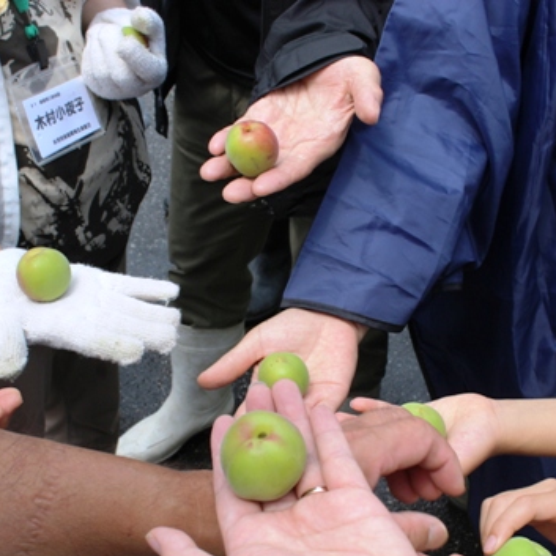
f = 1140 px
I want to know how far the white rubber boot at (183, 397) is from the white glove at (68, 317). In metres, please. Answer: around 0.458 m
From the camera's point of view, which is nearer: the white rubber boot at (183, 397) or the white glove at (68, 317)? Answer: the white glove
